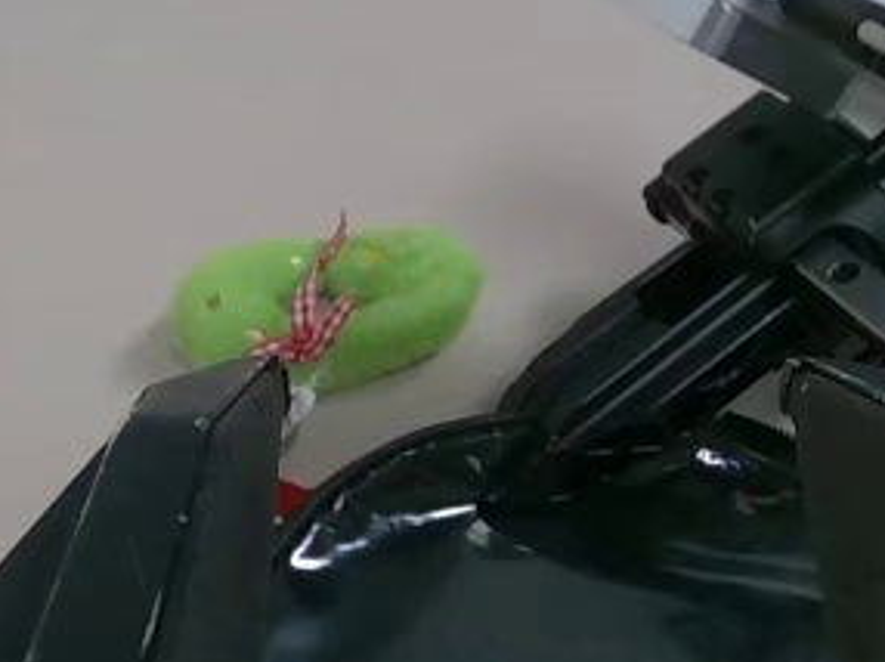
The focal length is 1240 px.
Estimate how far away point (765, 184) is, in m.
0.249
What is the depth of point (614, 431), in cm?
25.8
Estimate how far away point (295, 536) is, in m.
0.256
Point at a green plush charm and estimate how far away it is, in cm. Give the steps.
Pixel: (360, 304)
Edge pixels: (174, 342), (480, 277)
Apparent size = √((480 - 174)² + (342 - 277)²) = 313 px
True size ≈ 7.8 cm
Distance from the camera = focal length · true size / apparent size = 1240 · 7.8 / 313 = 30.9 cm
